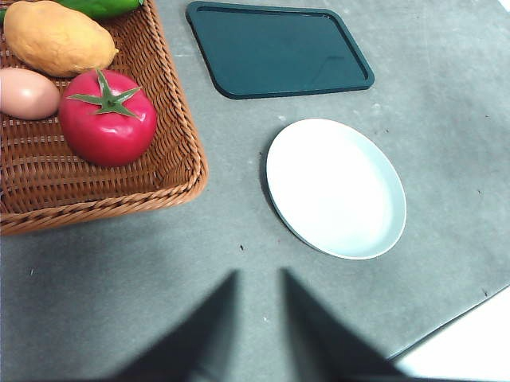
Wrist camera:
**The egg seen at (28,93) sits toward which compass direction, east or west, if this photo was taken with the camera level and looking south?**
east

**Suppose the egg seen at (28,93) and a cup placed at the exact middle of the image trade positions. Which way does the egg seen at (28,93) travel, left or right?**
right

